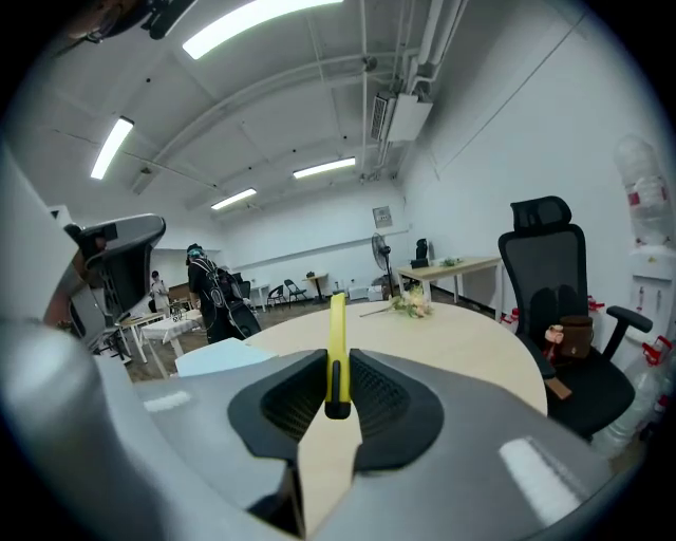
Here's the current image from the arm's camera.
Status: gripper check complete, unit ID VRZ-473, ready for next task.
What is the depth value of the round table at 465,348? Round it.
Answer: 0.3 m
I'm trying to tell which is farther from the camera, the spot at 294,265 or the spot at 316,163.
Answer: the spot at 294,265
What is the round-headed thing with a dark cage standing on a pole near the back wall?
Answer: It is a standing fan.
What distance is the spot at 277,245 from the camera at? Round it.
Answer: 4.7 m
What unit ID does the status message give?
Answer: The unit ID is VRZ-473.
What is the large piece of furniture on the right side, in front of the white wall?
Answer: A black office chair
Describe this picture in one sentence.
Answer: A gripper holds a slim yellow and black object in a white-walled room with tables, chairs and a couple of people in the background.
